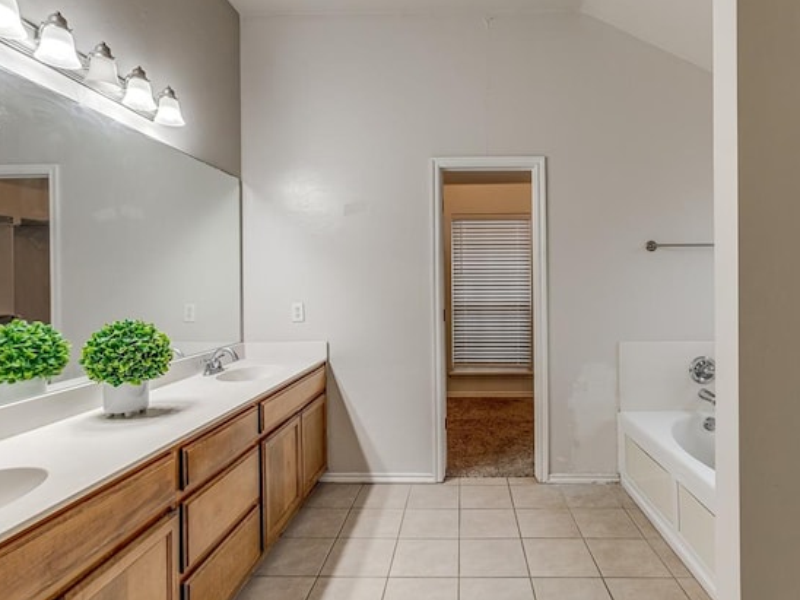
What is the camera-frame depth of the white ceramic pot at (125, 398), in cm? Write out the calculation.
Opposite edges: (102, 398), (149, 398)
Physical size across the line of sight ~ 16.4 cm
Size in the image = 149 - 102 = 47 px
Focal length ~ 460 px
Distance from the camera = focal length * physical size / size in the image = 460 * 16.4 / 47 = 160.5 cm
